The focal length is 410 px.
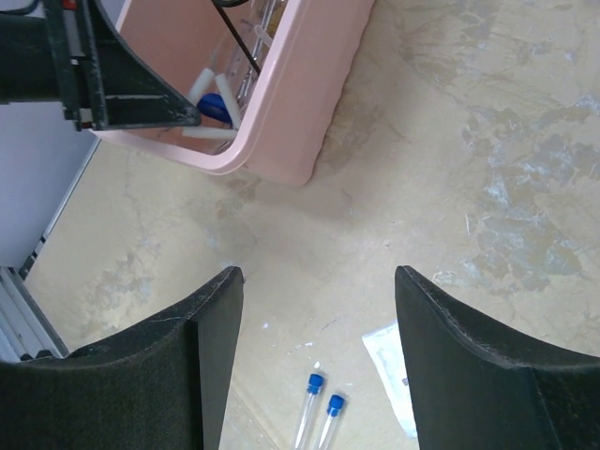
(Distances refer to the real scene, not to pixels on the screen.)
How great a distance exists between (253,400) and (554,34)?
0.455 m

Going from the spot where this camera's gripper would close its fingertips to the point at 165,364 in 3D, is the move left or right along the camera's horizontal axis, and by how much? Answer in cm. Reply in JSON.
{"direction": "left", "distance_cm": 3.2}

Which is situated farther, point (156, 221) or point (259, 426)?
point (156, 221)

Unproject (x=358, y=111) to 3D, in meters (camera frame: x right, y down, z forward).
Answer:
(0.062, -0.120, 0.430)

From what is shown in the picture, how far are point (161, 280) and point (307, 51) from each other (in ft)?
1.094

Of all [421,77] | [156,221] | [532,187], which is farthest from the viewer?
[156,221]

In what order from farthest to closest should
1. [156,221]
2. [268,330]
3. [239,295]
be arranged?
[156,221]
[268,330]
[239,295]

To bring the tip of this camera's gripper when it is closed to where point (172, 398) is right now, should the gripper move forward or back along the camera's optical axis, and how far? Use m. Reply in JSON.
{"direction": "back", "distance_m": 0.069}

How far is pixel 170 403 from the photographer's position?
0.259 ft

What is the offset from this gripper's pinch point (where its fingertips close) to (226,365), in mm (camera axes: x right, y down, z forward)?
(-29, 25, -24)

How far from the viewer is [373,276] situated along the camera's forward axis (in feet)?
1.274

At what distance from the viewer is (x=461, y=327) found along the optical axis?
0.283 feet

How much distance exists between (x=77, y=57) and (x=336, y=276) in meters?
0.279

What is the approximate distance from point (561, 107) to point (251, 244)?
0.330 metres

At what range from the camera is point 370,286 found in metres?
0.388

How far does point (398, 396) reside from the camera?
13.99 inches

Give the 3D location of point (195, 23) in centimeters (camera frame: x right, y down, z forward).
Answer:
(-11.8, -22.8, 47.1)

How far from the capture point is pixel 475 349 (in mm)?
73

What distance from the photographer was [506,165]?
0.348 m

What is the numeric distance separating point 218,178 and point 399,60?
0.248 meters

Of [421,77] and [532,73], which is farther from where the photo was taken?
[421,77]

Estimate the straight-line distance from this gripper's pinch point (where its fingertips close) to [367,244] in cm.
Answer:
25.5

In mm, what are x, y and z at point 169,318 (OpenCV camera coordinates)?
(-30, 22, 96)

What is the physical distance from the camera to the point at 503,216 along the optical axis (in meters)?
0.342

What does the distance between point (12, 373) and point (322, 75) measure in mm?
375

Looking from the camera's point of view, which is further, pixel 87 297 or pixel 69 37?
pixel 87 297

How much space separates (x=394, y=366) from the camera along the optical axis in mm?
362
